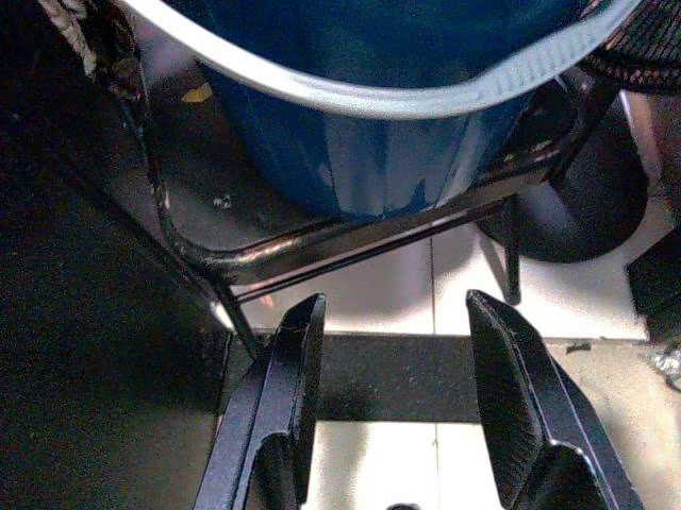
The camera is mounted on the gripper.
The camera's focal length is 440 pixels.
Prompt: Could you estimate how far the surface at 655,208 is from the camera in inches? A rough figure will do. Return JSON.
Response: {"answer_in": 30}

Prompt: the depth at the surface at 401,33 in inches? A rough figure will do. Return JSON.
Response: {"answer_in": 8}

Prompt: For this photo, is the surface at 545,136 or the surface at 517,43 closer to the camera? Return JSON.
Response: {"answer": "surface at 517,43"}

